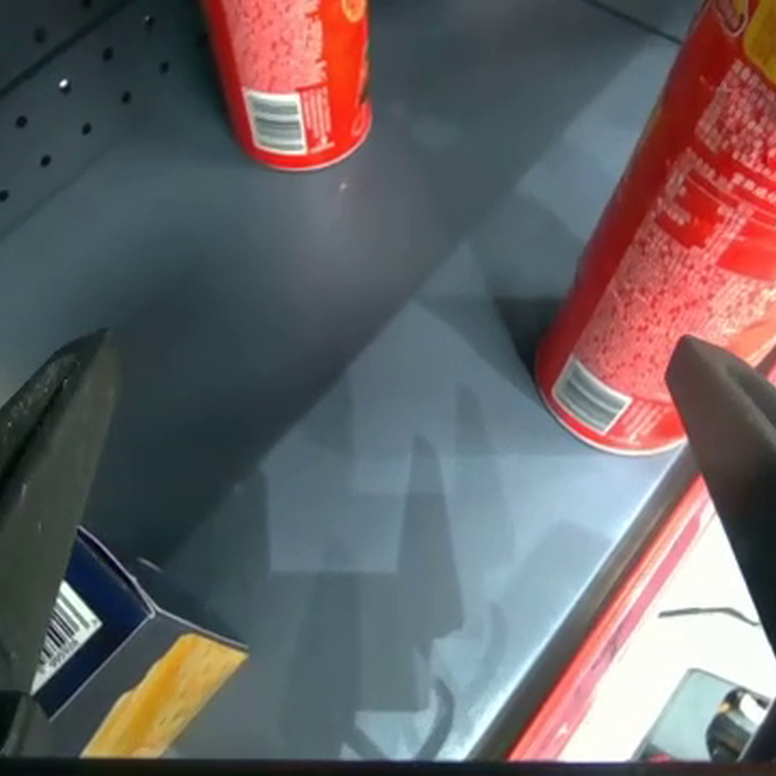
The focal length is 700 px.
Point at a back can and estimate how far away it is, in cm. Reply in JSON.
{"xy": [292, 78], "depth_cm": 26.8}
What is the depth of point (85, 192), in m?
0.326
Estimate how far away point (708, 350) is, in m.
0.116
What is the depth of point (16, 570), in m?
0.085
